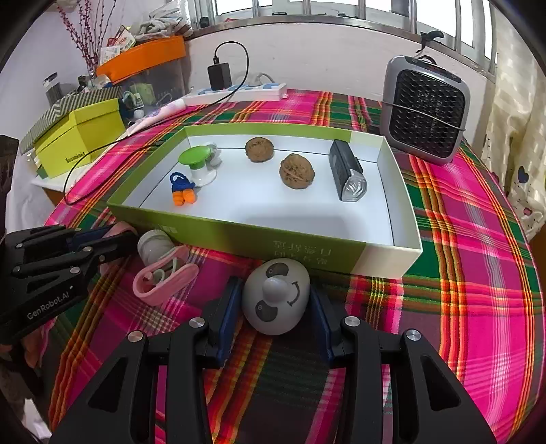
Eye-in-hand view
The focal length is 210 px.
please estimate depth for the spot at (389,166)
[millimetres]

About 165 mm.

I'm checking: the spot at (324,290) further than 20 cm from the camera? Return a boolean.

False

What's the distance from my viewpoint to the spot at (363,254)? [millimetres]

The spot at (363,254) sits about 110 mm away.

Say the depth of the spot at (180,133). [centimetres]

The depth is 22.1 cm.

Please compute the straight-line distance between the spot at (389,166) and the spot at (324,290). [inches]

roughly 5.4 in

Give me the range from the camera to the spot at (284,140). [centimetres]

It's about 21.7 cm away.

